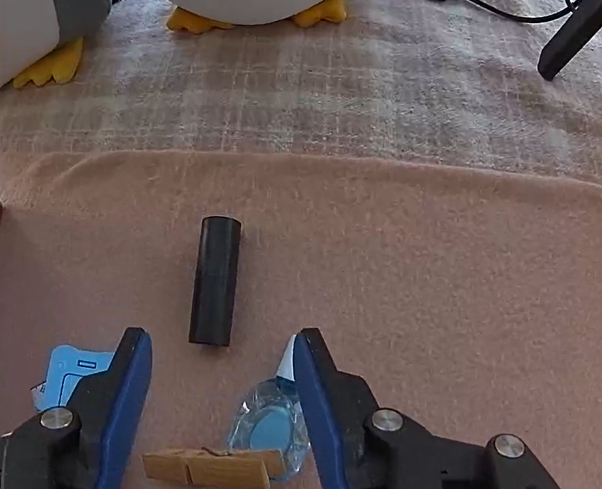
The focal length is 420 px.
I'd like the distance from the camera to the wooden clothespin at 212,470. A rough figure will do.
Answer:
13 cm.
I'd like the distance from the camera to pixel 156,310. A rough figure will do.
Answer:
17 cm.
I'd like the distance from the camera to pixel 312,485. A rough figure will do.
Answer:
15 cm.
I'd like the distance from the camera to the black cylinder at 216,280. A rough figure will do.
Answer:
16 cm.
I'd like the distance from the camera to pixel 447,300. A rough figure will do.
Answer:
17 cm.
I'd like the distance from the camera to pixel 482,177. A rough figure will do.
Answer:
18 cm.
